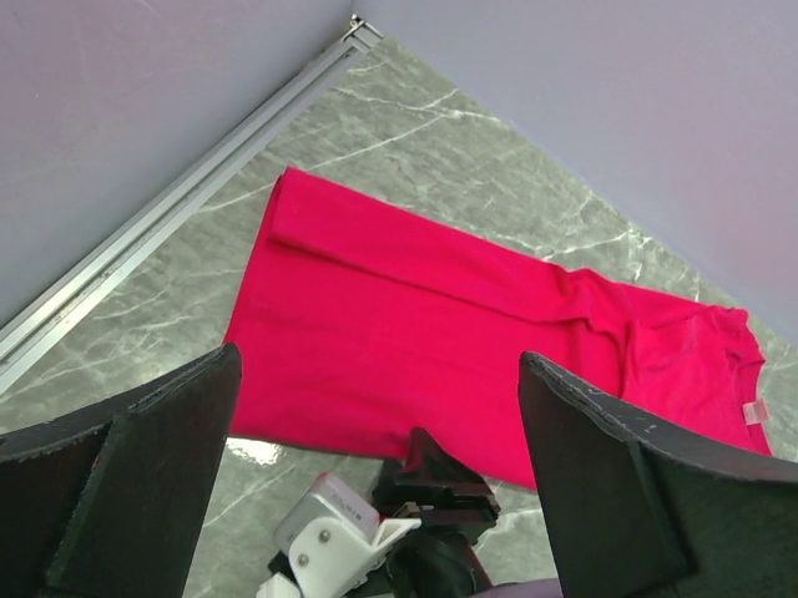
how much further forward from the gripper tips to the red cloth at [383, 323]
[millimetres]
approx. 197 millimetres

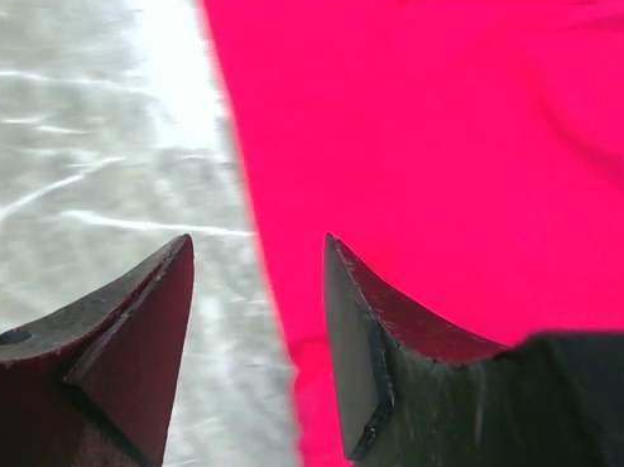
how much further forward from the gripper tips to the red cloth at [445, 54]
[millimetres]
approx. 130 millimetres

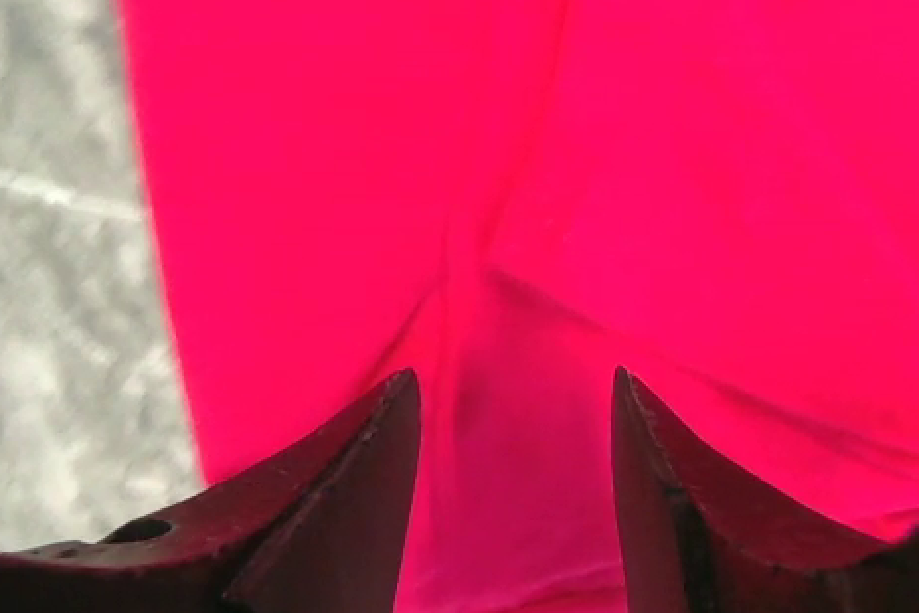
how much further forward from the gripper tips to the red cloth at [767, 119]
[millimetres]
approx. 64 millimetres

